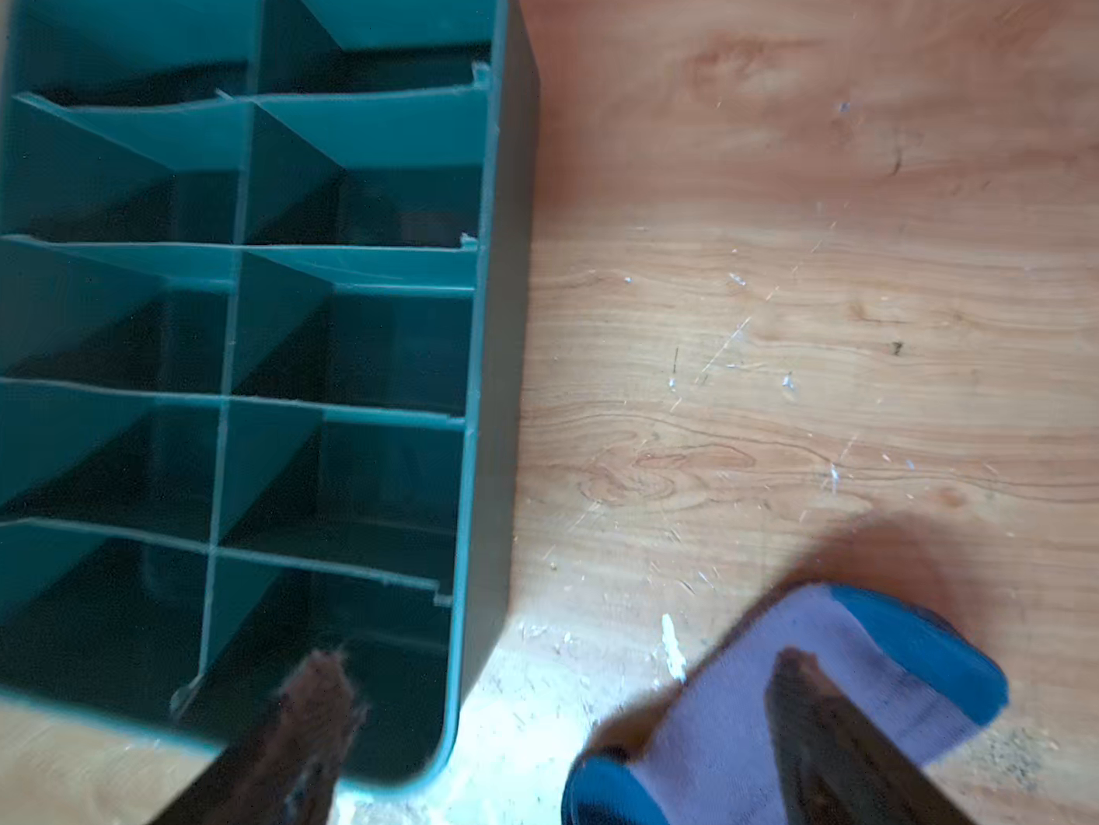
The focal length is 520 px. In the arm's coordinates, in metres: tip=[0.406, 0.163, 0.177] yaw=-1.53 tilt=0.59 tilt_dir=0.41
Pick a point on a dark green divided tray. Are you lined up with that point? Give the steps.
Dark green divided tray: at (237, 494)
Spot straight below the gripper: (634, 520)
Error right in the image ≈ -0.167 m
Error up in the image ≈ 0.015 m
Image right, in the arm's axes = (cos(yaw), sin(yaw)) = (cos(-1.53), sin(-1.53)) = (0.041, -0.999)
Image up, in the arm's axes = (-sin(yaw), cos(yaw)) = (0.999, 0.041)
Move = error right × image right + error up × image up = -0.167 × (0.041, -0.999) + 0.015 × (0.999, 0.041) = (0.008, 0.167) m
New position = tip + move = (0.406, 0.163) + (0.008, 0.167) = (0.414, 0.330) m
Distance to move = √(0.008² + 0.167²) = 0.167 m
Lined up (within 0.02 m)? 0.167 ≥ 0.02, so no
